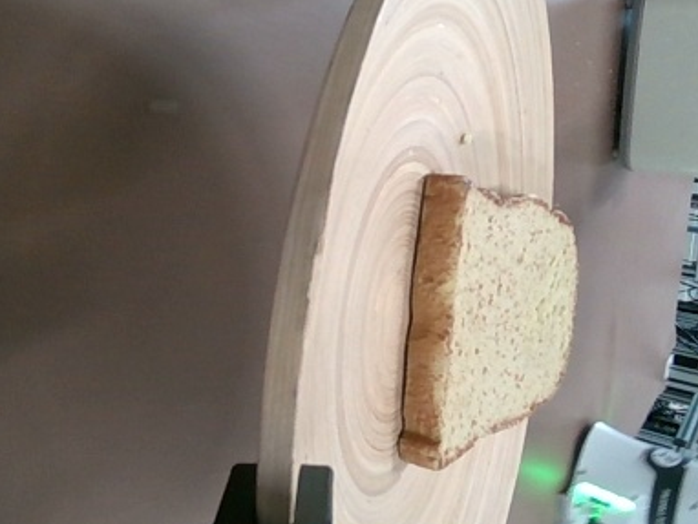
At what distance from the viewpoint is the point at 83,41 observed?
285 millimetres

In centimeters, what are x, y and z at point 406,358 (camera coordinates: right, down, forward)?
(2.3, 3.9, 28.5)

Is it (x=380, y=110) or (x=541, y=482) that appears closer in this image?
(x=380, y=110)

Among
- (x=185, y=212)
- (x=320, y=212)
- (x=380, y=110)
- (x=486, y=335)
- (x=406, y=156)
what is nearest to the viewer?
(x=320, y=212)

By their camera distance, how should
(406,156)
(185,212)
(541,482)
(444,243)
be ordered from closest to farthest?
(406,156)
(444,243)
(185,212)
(541,482)

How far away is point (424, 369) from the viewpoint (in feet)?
0.924

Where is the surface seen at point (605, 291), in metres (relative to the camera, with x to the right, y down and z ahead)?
(0.382, 0.044, 1.067)

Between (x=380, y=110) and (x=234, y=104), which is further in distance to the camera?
(x=234, y=104)

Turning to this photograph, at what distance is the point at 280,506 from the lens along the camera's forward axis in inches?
5.53

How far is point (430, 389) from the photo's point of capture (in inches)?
11.04

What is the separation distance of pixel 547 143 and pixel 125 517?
11.10 inches

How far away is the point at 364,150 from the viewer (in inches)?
9.01

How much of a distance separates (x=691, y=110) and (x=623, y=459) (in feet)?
1.676

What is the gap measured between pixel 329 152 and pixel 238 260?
239 mm

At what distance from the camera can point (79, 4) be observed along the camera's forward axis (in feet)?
0.921

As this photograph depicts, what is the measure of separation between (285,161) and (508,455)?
0.663 feet

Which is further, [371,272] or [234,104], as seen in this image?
[234,104]

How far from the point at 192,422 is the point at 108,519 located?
64 mm

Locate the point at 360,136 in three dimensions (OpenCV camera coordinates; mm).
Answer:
(4, -39, 222)

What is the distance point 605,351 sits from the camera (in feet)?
3.712

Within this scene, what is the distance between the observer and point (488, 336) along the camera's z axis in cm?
30.9

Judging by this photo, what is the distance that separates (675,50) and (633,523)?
2.170ft

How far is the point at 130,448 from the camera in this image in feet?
1.121
